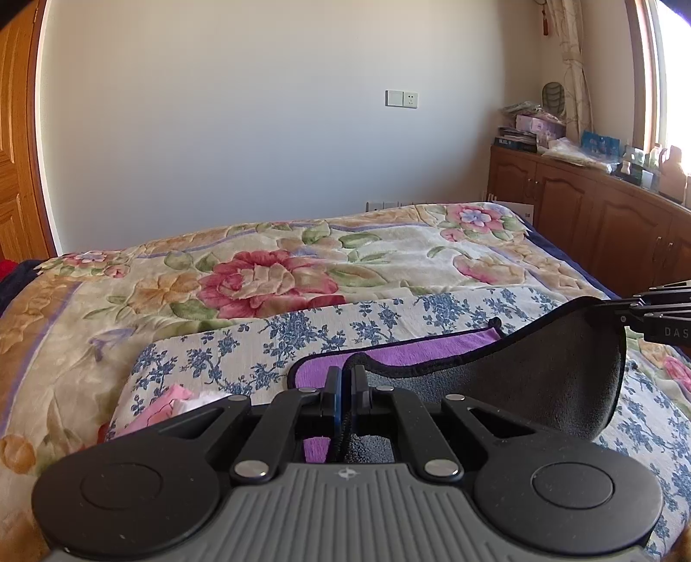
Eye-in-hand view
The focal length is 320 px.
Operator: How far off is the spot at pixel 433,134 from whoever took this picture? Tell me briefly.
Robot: Relative to the camera, the spot at pixel 433,134 sits at a depth of 150.3 centimeters.
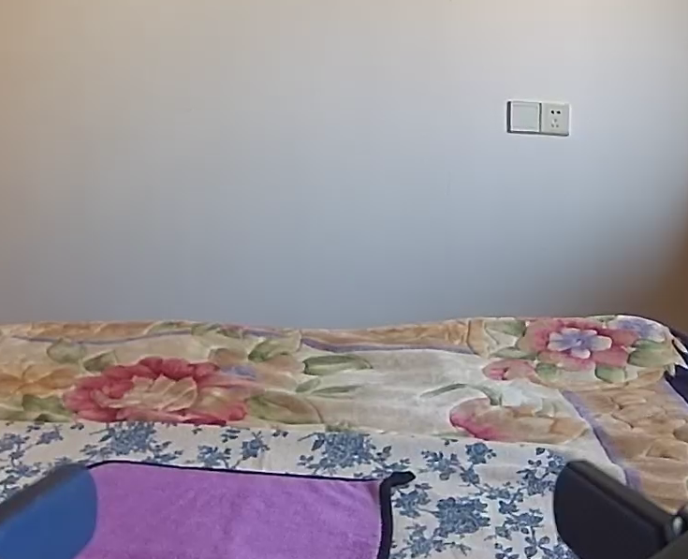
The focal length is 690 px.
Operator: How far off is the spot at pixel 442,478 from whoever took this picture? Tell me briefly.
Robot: Relative to the camera, the spot at pixel 442,478 sits at a depth of 62.1 centimeters.
